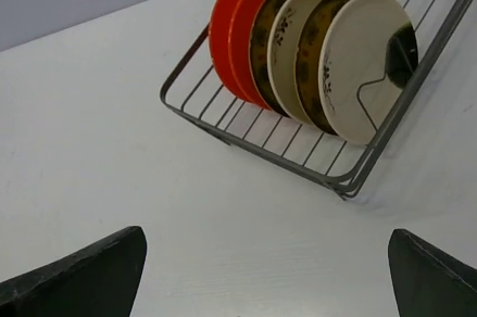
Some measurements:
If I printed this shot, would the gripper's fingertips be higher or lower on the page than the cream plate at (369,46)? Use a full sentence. In the shot, the gripper's fingertips appear lower than the cream plate at (369,46).
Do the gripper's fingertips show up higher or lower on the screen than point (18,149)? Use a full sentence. In the picture, the gripper's fingertips appear lower than point (18,149).
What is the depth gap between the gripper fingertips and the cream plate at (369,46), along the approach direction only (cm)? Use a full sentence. Only counting the approach direction, the cream plate at (369,46) is forward of the fingertip plane by 30.3 cm.
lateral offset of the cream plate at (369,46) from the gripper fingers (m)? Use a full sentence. The lateral move that lines the hand up with the cream plate at (369,46) is 0.093 m to the right.
